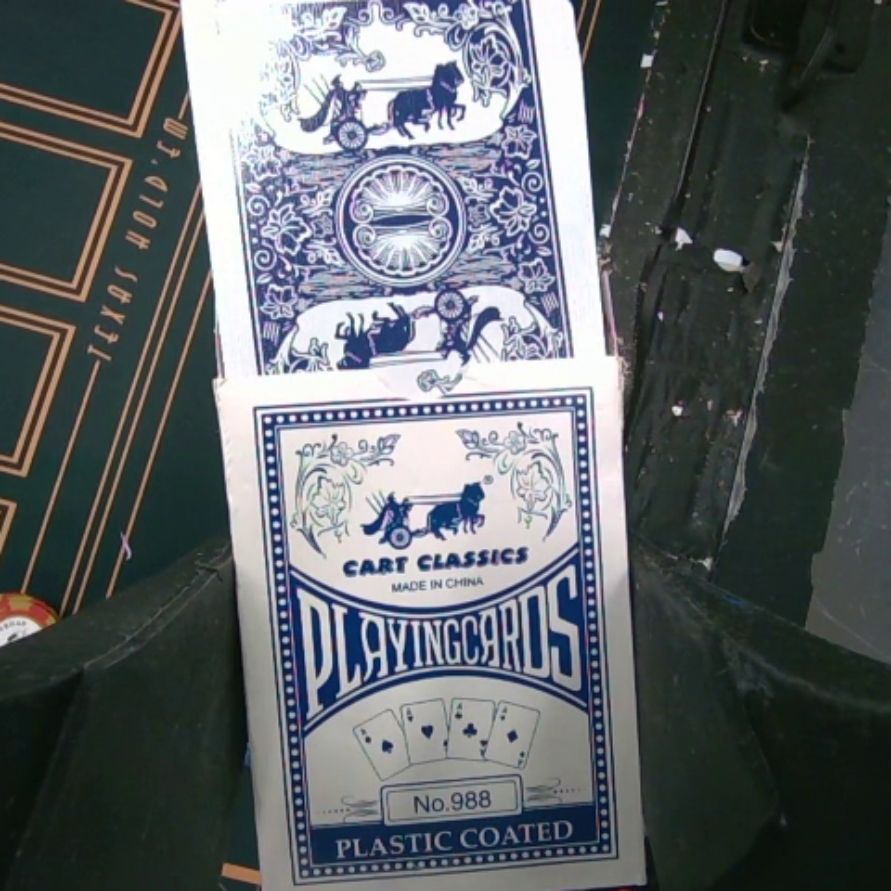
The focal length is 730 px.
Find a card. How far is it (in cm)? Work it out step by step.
Location: (394, 153)
Edge pixels: (207, 205), (590, 171)
Size in the image = √((590 − 207)² + (205 − 171)²) = 385 px
Real size ≈ 6.4 cm
Depth = focal length × real size ÷ size in the image = 730 × 6.4 ÷ 385 = 12.1 cm
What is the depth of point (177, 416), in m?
0.365
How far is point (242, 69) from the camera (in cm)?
11.9
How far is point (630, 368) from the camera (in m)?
0.400
